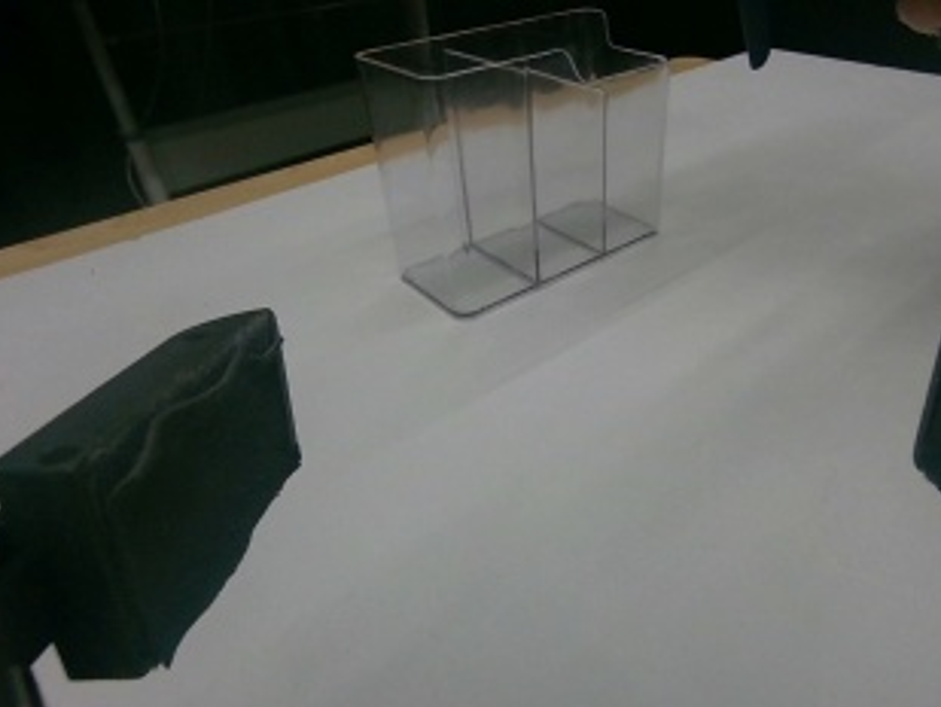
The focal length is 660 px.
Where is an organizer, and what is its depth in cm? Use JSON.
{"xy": [522, 169], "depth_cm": 27.3}
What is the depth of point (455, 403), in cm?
24.7
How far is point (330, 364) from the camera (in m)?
0.27
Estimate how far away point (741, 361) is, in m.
0.26
